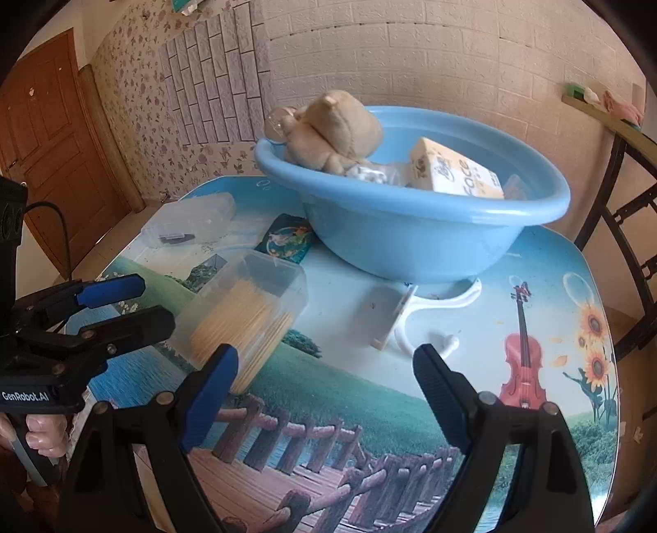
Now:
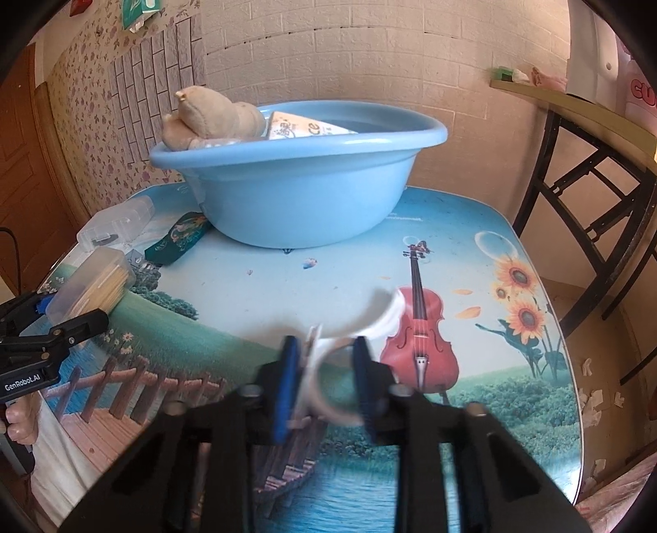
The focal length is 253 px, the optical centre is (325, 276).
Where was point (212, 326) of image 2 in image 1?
[339, 367]
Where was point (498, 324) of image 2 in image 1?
[577, 373]
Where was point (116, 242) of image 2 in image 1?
[191, 243]
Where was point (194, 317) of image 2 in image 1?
[316, 354]
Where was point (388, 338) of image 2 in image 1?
[503, 385]
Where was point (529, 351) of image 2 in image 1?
[595, 399]
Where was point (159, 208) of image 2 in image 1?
[241, 206]
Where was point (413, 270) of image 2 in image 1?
[520, 315]
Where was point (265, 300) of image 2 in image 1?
[395, 341]
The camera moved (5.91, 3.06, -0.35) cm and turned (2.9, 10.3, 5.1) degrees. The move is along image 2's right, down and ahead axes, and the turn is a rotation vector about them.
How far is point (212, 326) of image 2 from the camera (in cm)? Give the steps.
Same point in image 1: (339, 367)
Lens distortion: too large to triangulate
Depth ≈ 14.5 cm
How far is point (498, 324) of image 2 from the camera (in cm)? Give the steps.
Same point in image 1: (577, 373)
Lens distortion: too large to triangulate
Depth ≈ 13.8 cm
